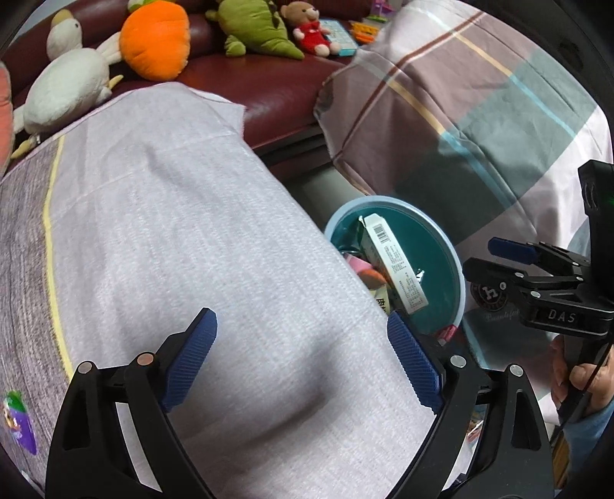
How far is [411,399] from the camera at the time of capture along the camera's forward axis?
5.84 inches

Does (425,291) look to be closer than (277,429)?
No

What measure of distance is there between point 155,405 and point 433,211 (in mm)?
436

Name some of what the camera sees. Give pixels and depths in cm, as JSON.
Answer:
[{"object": "pale cloth", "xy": [184, 245], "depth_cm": 17.4}]

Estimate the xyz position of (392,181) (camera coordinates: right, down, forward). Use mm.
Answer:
(171, -128, 405)

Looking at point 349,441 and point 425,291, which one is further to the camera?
point 425,291

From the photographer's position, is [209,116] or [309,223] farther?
[209,116]

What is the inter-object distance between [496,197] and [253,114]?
1.605ft

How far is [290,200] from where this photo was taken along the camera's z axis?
0.218 meters

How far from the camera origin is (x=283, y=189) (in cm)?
22.8

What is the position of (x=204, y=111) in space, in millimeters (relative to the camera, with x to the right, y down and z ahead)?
(-137, -195, 272)

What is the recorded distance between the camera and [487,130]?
9.44 inches

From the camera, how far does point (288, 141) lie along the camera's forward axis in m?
0.549

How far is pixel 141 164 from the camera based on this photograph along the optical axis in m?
0.204

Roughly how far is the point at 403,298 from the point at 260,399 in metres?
0.216

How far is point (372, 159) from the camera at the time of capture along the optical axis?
0.405 meters

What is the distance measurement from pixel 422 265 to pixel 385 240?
0.115m

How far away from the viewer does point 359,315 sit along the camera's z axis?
17.6 centimetres
